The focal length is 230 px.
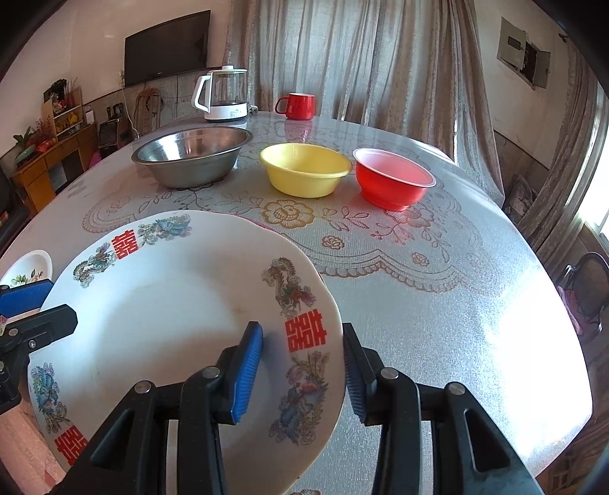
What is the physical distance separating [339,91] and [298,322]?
189.4 centimetres

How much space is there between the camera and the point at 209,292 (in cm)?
15.5

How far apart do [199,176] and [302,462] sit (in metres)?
0.291

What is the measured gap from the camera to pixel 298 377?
0.343ft

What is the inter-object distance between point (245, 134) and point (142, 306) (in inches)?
10.67

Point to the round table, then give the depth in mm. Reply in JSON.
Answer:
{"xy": [495, 312], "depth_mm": 181}

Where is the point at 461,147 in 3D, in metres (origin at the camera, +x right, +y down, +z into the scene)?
(1.214, -0.885, 1.266)

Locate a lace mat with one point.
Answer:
[380, 228]

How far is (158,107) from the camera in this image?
1.526 meters

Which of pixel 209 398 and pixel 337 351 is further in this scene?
pixel 337 351

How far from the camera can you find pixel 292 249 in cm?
14.3

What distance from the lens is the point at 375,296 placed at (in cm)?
18.2

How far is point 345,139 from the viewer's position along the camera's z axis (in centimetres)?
51.7

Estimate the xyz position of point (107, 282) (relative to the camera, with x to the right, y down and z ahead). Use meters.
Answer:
(-0.144, 0.013, 0.132)

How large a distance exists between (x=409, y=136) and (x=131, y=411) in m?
1.943

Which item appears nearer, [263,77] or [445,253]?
[445,253]

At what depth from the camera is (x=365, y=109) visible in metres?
1.422

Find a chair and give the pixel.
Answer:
(586, 289)

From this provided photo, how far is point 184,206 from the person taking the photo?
0.242 m

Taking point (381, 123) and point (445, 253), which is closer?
point (445, 253)
